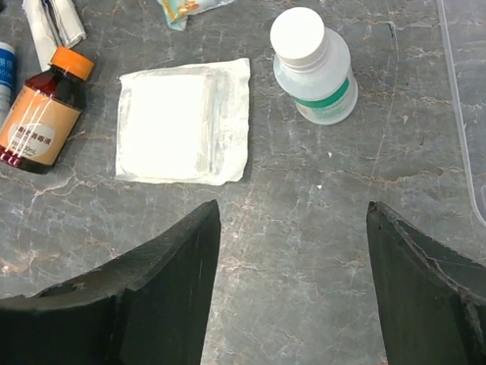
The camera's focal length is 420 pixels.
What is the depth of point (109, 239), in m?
0.329
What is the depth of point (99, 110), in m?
0.352
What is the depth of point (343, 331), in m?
0.279
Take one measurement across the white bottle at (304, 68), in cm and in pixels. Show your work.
Real size ≈ 4.4 cm
Opposite edges: (276, 75), (350, 57)
Size in the image = √((350 − 276)² + (75 − 57)²) = 76 px
